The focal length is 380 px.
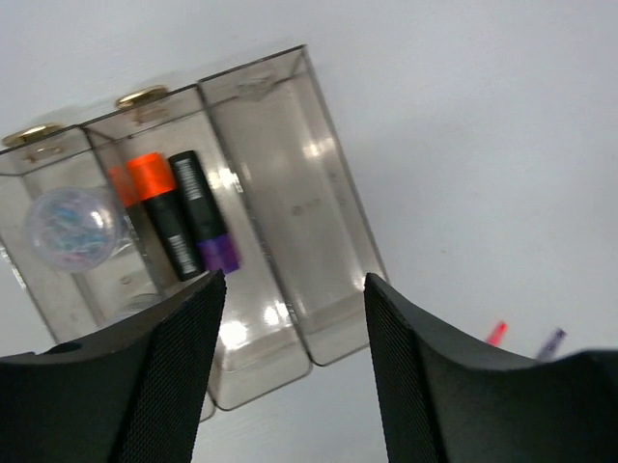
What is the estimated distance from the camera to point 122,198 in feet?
0.84

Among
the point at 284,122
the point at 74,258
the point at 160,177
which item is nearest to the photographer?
the point at 74,258

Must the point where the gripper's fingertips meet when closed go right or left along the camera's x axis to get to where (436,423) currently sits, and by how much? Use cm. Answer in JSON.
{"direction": "right", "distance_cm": 2.7}

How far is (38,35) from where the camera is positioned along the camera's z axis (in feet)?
0.94

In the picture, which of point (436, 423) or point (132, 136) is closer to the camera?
point (436, 423)

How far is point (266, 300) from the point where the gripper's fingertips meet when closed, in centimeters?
19.7

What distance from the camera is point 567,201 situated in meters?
0.38

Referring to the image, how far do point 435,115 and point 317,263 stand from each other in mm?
176

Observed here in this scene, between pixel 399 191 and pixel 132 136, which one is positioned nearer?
pixel 132 136

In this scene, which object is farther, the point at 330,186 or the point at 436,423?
the point at 330,186

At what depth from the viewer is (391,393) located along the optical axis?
96 mm

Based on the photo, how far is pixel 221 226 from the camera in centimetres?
31.0

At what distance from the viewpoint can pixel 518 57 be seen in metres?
0.36

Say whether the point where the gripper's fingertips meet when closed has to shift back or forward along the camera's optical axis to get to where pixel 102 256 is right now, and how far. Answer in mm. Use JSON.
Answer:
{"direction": "forward", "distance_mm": 116}

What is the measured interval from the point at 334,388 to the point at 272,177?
207 millimetres

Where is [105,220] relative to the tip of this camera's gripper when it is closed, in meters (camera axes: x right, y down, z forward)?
(-0.137, -0.027, 0.116)

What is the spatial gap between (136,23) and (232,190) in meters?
0.15

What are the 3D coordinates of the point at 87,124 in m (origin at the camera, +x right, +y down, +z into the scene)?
(-0.141, -0.070, 0.240)

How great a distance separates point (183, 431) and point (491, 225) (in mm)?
351

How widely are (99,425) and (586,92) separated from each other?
47.5 centimetres

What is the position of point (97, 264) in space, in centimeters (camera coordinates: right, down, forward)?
(-14.9, 2.2, 26.5)

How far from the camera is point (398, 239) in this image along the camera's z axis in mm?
356

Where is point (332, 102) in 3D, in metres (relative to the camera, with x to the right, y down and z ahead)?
(0.022, -0.115, 0.332)

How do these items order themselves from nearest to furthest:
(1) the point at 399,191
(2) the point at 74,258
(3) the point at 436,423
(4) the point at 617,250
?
(3) the point at 436,423 < (2) the point at 74,258 < (1) the point at 399,191 < (4) the point at 617,250

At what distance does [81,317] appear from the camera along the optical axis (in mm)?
300

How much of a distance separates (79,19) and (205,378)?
1.009 ft

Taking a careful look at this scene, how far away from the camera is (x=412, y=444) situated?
77 mm
